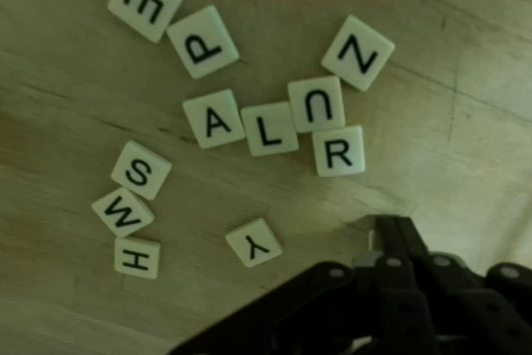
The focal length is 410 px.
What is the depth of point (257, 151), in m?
0.16
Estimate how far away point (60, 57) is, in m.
0.15
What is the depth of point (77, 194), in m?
0.17
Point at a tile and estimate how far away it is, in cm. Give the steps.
Pixel: (360, 51)
Endpoints: (334, 38), (381, 69)
Span in pixels = sqrt((381 - 334)^2 + (69 - 38)^2) = 56 px
True span ≈ 1.9 cm
Depth = focal length * true span / span in pixels = 410 * 1.9 / 56 = 13.9 cm
